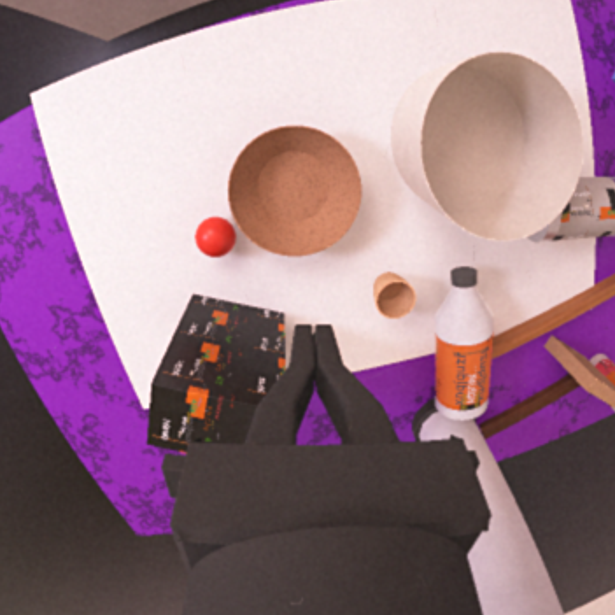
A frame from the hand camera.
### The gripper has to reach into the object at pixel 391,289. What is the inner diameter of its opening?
approximately 4 cm

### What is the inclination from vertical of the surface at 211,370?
approximately 0°

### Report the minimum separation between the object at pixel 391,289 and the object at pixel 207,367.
approximately 10 cm

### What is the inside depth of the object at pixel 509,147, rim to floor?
approximately 11 cm

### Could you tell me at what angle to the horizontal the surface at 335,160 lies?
approximately 51°

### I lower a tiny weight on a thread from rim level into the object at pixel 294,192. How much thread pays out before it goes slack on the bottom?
approximately 3 cm

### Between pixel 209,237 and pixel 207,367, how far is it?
approximately 13 cm

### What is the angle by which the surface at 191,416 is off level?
approximately 0°

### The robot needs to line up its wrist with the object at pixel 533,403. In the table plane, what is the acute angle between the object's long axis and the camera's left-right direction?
approximately 28°

